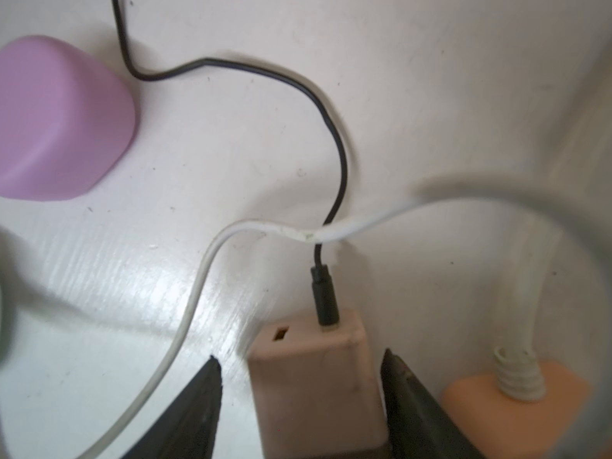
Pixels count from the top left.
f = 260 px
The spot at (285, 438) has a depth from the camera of 8 cm.
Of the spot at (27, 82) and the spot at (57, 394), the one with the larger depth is the spot at (57, 394).
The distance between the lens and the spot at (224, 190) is 10 cm.
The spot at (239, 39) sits 10 cm from the camera.
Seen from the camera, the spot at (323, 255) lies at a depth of 11 cm.
